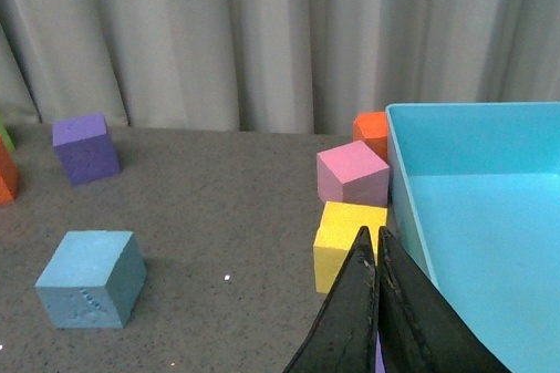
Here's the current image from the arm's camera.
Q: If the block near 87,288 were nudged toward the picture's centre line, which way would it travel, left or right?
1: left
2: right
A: 2
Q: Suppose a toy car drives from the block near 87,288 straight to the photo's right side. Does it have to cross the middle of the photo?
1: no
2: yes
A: 2
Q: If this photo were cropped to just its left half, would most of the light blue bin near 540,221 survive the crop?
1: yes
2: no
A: 2
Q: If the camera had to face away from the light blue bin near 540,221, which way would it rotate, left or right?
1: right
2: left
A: 2
